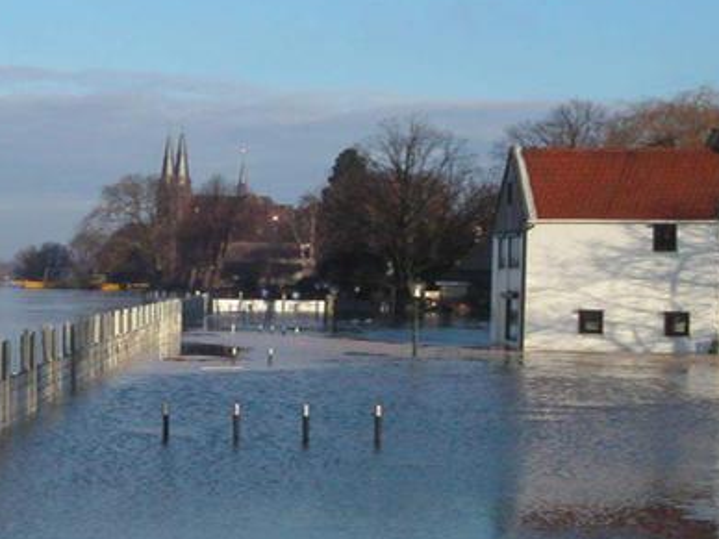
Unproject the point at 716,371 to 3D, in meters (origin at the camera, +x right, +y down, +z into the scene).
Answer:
(9.20, 2.64, 42.89)

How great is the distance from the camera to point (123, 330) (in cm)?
4665

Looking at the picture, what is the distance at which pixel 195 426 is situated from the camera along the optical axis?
26342 millimetres

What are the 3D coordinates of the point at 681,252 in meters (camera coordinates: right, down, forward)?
(9.58, -0.51, 49.36)

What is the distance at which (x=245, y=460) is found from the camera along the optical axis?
2200 cm

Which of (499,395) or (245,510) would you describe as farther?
(499,395)

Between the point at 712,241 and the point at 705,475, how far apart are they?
2823 centimetres

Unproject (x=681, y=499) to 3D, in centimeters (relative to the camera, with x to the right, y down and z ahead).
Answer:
(370, 266, 1915)

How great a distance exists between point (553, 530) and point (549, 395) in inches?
719

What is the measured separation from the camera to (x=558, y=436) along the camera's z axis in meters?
26.4

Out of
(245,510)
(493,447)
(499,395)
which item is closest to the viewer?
(245,510)

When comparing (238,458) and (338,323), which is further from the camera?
(338,323)

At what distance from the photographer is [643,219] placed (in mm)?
49534

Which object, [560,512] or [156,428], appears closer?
[560,512]

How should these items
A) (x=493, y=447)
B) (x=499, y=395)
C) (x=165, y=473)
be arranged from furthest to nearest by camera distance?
(x=499, y=395), (x=493, y=447), (x=165, y=473)

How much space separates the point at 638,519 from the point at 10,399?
1333cm

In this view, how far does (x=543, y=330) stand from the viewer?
50381mm

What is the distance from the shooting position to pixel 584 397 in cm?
3423

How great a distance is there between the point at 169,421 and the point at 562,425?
22.4 ft

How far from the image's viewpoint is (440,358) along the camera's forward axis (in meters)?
46.3

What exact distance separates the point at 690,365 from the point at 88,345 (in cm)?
1661

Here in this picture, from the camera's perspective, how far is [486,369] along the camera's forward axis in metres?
42.1

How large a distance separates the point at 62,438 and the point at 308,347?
27860 mm
